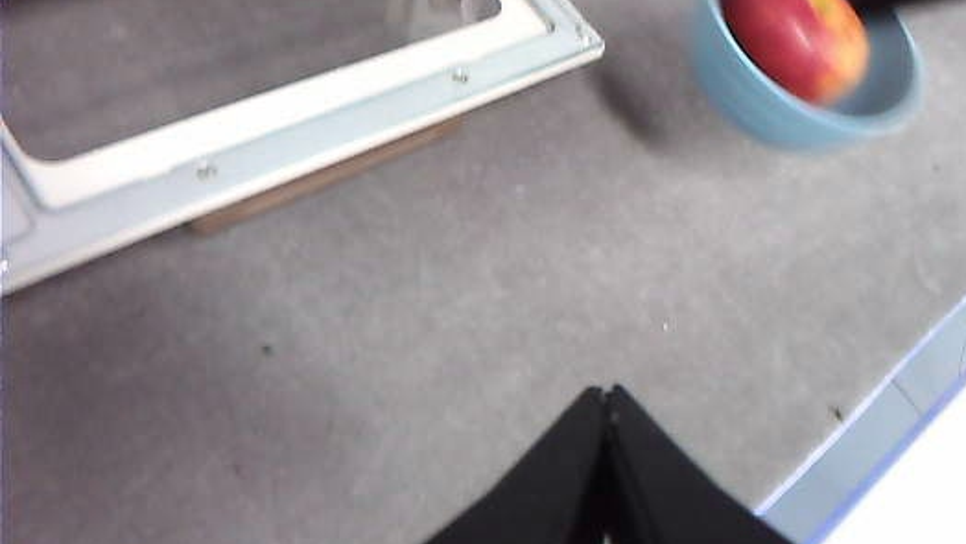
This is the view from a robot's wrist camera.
Would a small rightward shift of the gripper, as seen by the wrist camera, take it toward or away from the apple? -> toward
Suppose the apple gets flicked horizontally so it crosses the whole picture before leaving. Does it go left or right? -> left
